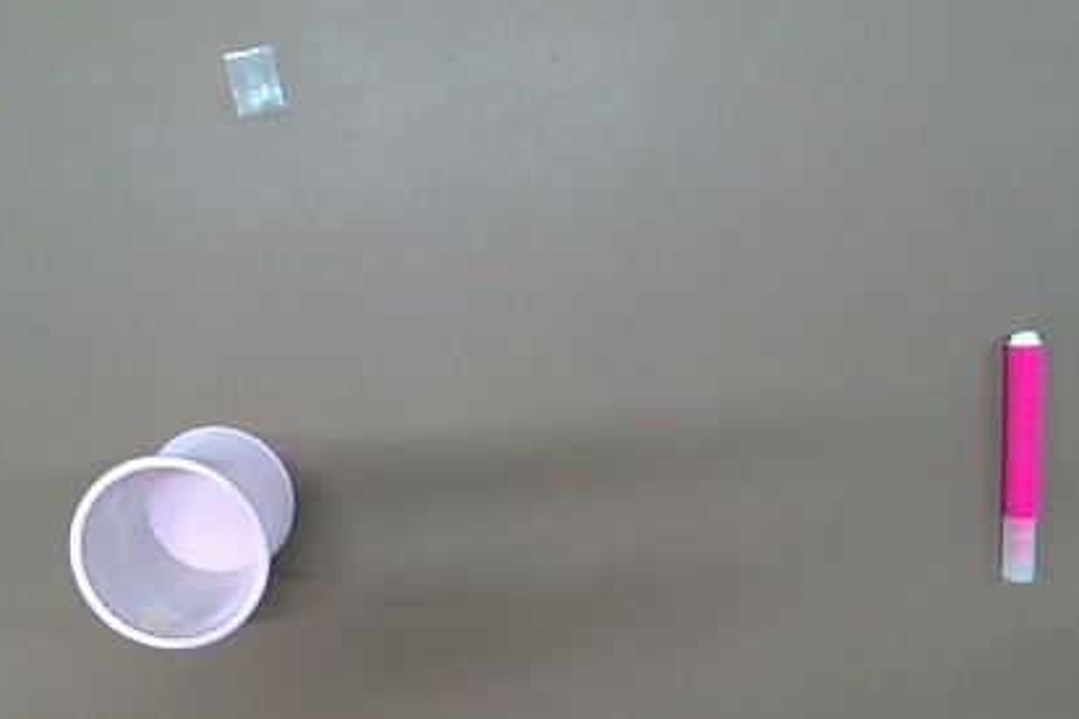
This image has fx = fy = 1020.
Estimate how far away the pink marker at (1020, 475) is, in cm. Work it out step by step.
True span ≈ 13.4 cm
Edge pixels: (1018, 581), (1024, 333)
Apparent span = √((1024 − 1018)² + (581 − 333)²) = 248 px
Distance from the camera = focal length × true span ÷ apparent span = 1020 × 13.4 ÷ 248 = 55.1 cm
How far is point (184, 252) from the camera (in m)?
0.522
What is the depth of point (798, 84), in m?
0.491
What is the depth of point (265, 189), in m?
0.513
